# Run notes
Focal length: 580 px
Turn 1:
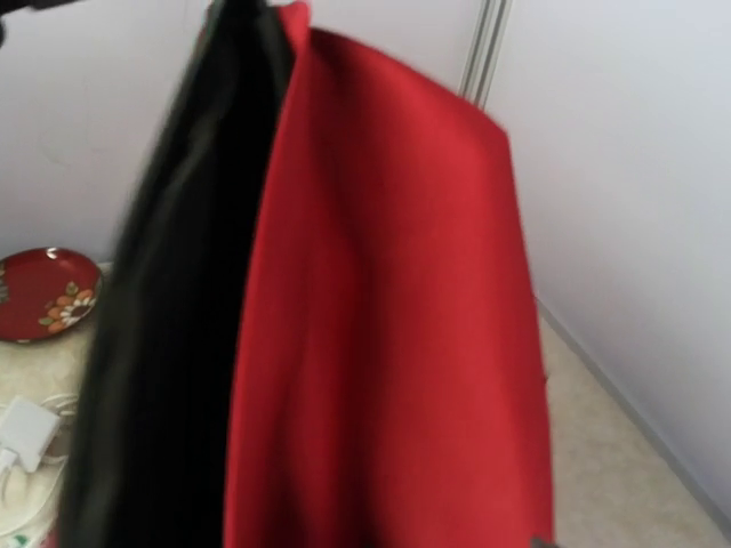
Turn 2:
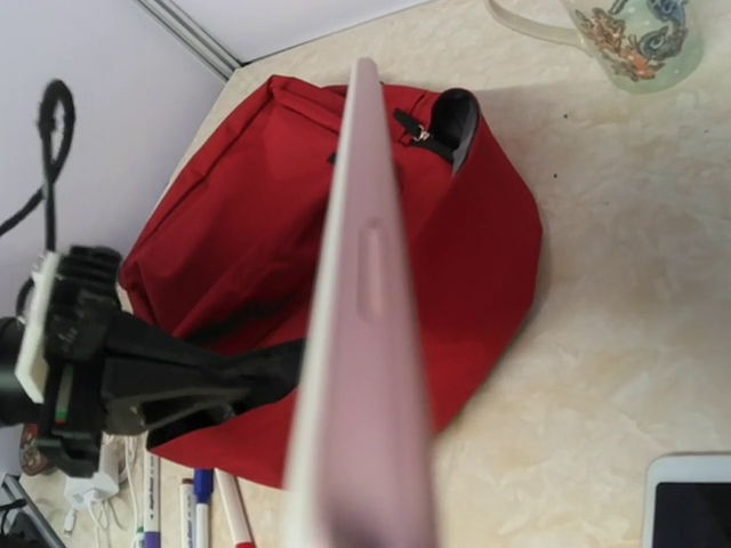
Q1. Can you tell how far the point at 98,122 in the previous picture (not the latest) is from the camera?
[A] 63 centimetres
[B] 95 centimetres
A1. [A]

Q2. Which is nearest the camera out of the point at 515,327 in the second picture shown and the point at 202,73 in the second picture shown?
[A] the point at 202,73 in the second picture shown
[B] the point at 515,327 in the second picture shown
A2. [B]

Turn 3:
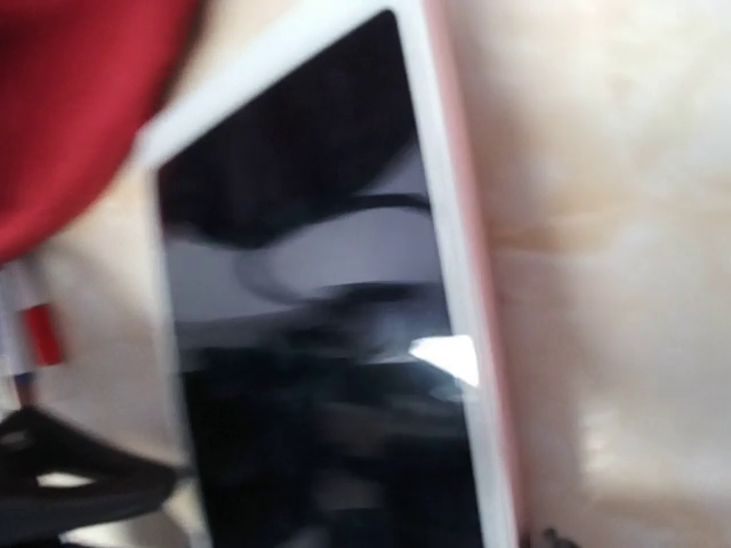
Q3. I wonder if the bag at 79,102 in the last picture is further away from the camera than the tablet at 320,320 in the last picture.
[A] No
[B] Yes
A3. [B]

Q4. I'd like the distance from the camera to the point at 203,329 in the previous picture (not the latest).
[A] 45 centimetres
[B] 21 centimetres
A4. [A]

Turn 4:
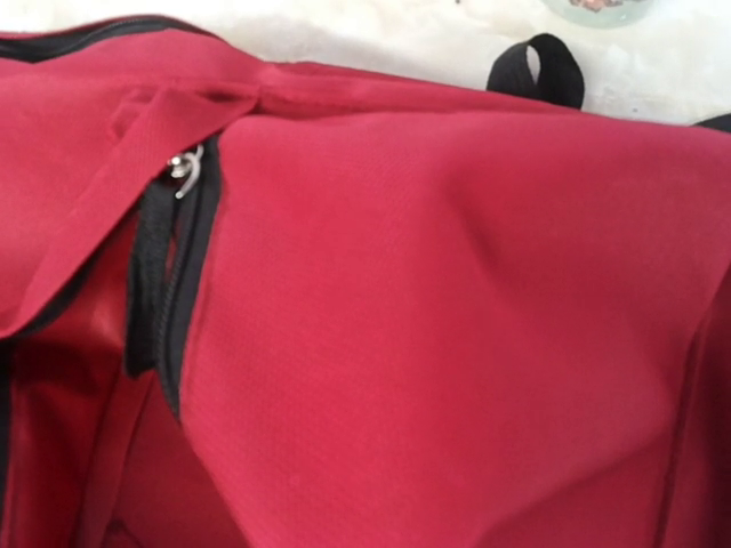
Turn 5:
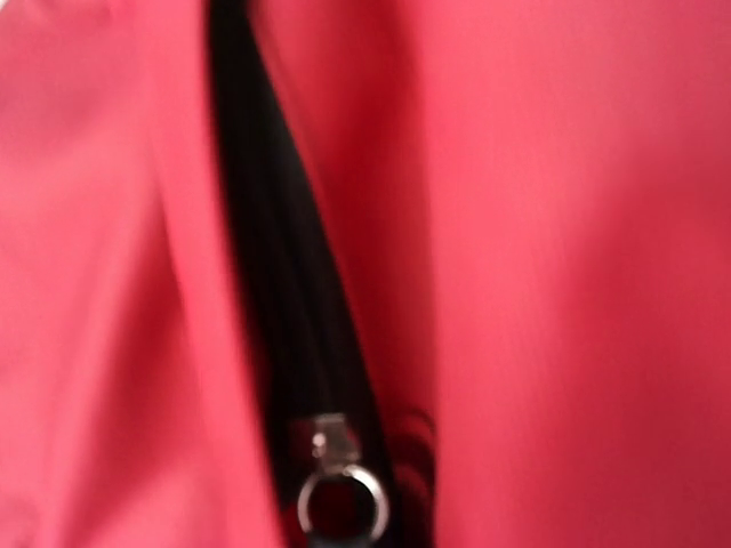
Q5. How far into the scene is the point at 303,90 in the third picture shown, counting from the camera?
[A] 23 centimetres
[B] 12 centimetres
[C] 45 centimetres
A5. [B]

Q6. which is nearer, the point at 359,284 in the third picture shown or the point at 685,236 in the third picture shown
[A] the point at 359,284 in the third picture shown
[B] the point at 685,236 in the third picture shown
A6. [B]

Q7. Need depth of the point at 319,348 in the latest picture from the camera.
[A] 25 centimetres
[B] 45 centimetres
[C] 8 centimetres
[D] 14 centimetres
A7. [D]

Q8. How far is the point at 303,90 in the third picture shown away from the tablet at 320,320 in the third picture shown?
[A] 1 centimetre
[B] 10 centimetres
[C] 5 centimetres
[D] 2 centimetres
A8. [C]

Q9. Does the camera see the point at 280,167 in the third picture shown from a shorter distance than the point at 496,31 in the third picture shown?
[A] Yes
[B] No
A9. [B]

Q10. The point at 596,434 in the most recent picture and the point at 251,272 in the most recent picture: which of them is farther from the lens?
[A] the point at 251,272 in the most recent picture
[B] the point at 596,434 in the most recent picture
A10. [A]

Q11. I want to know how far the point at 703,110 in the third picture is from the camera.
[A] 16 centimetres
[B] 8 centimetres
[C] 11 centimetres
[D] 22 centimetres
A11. [B]

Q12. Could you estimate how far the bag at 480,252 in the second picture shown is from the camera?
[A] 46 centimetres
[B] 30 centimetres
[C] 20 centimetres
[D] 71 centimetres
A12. [B]

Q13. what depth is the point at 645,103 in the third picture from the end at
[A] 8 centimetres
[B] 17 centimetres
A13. [A]

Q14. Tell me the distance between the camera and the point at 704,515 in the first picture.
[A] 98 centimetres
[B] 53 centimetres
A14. [B]

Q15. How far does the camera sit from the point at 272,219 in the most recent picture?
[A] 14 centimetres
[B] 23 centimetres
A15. [A]

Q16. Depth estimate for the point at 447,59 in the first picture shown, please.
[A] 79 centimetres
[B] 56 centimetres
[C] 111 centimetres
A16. [A]

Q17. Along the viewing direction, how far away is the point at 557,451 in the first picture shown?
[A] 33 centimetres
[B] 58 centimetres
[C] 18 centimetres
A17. [B]

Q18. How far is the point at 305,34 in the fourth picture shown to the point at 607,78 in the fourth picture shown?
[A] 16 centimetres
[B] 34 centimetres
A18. [A]

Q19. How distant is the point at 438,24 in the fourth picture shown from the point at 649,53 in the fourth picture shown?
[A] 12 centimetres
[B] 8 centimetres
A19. [A]

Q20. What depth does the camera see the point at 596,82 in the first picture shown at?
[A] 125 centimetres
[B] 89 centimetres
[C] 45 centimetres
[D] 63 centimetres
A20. [D]

